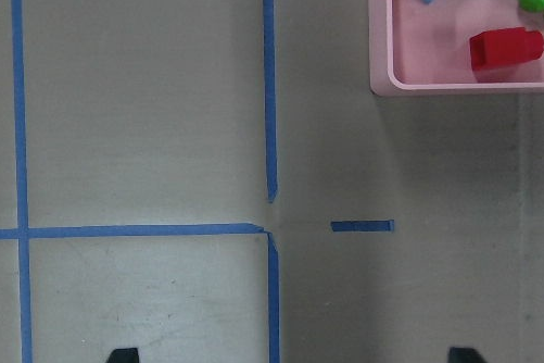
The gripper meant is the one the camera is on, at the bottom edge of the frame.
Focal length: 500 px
how much do i slide the jaws over and up or down so they're lined up on the red block at (506, 50)
In cm, please.

right: 20.5 cm; up: 13.4 cm

How far ahead of your fingertips is the red block at (506, 50), counting only the way the gripper faces? In cm, please.

30.3 cm

